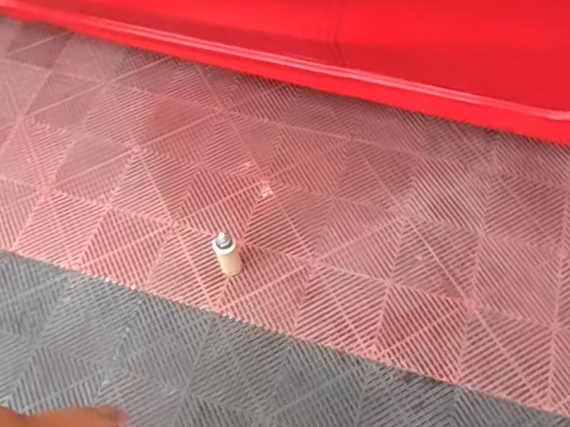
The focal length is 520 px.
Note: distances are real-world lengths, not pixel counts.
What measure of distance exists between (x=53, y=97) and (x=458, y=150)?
4.127ft

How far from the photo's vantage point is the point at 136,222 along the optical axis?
1.45 m

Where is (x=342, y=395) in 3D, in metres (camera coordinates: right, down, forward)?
(0.132, 0.420, 1.210)

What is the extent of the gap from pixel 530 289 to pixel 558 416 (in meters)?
0.30

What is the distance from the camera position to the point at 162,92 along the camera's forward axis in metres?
1.65

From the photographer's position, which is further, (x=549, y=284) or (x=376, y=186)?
(x=376, y=186)

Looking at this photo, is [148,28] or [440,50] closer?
[440,50]

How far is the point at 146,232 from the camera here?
1.44 metres

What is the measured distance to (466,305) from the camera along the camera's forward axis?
129.9 cm

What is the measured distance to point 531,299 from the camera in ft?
4.27

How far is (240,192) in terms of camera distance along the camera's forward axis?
1477 millimetres

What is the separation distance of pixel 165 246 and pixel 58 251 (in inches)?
11.59

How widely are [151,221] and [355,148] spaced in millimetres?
621

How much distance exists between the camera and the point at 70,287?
1382 mm

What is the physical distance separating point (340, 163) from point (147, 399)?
81.3cm

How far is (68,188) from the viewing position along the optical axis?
1.52 meters

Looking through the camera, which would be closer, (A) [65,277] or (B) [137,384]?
(B) [137,384]

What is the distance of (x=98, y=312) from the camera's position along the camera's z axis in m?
1.34

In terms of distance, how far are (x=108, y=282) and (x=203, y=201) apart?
0.33 m

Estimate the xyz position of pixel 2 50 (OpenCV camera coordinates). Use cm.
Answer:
(-95.9, -55.5, 177.9)

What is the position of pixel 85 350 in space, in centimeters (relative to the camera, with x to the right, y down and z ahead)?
(-49.7, 34.1, 130.5)
